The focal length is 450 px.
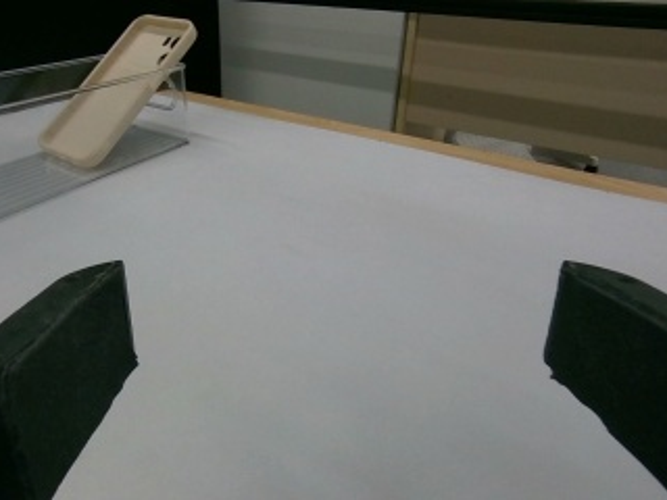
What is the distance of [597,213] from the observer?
1.150ft

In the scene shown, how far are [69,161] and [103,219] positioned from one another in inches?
4.09

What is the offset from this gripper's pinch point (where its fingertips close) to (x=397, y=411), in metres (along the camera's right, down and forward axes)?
(0.026, 0.060, 0.076)

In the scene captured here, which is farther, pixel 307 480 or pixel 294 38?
pixel 294 38

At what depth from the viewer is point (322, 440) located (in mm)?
175

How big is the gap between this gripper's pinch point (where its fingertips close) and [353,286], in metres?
0.146

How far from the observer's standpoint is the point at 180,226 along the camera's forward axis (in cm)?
30.1

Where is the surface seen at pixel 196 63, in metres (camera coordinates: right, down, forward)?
(-0.457, -0.623, 1.477)

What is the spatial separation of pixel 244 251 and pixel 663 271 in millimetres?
254

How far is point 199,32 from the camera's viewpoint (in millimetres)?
1459

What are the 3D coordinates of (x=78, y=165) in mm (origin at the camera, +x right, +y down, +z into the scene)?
(-212, -70, 360)

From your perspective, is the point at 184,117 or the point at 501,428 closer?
the point at 501,428

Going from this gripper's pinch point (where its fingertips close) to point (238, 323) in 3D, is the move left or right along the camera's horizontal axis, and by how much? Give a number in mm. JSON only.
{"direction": "left", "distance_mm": 48}

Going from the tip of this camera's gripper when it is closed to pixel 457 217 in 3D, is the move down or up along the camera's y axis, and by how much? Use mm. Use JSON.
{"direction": "up", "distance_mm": 30}

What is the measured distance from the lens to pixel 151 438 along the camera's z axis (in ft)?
0.556

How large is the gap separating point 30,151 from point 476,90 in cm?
129.8

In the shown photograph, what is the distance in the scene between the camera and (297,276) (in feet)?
0.862

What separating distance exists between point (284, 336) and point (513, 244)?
172 millimetres

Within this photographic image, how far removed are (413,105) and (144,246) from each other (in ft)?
4.528

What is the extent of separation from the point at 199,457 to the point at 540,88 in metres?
1.415

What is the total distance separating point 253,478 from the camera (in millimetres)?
160

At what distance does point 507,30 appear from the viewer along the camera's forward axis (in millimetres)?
1277

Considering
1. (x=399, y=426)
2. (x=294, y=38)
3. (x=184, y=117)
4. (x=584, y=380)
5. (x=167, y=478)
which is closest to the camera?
(x=584, y=380)

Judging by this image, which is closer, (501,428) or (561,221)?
(501,428)

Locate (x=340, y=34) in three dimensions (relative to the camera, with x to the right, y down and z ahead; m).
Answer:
(0.021, -0.707, 1.487)

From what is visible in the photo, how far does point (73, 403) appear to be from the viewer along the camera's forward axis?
6.5 centimetres

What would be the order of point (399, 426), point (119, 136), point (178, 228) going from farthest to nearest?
1. point (119, 136)
2. point (178, 228)
3. point (399, 426)
